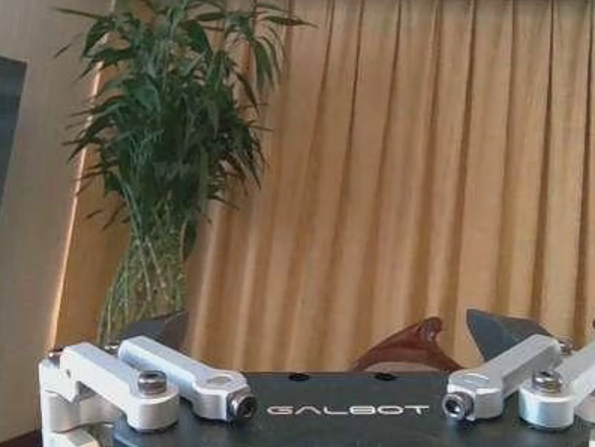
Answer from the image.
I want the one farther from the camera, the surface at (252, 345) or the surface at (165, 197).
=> The surface at (252, 345)
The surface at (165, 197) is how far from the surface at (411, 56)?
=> 1.36 meters
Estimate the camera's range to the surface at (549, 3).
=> 2.60 meters
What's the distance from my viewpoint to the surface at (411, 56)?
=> 2.71 meters
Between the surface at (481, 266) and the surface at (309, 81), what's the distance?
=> 1.16 meters
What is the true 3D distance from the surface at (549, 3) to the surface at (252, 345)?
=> 2.06 meters
